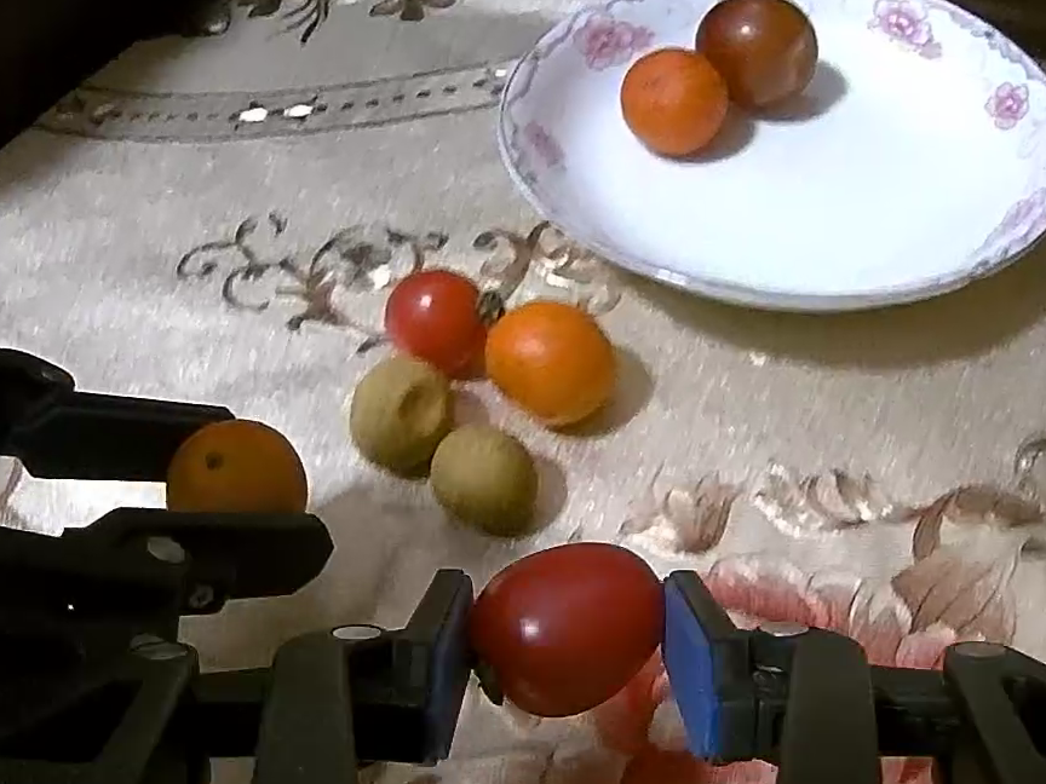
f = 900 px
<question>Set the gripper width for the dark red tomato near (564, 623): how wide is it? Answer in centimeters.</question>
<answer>Close to 2.9 cm.</answer>
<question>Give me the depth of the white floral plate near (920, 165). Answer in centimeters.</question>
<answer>Somewhere near 27.5 cm.</answer>
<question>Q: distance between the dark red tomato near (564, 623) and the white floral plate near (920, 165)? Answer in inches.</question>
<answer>About 8.5 in, straight-line.</answer>
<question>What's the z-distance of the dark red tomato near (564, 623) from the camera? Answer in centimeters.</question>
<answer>Close to 12.7 cm.</answer>
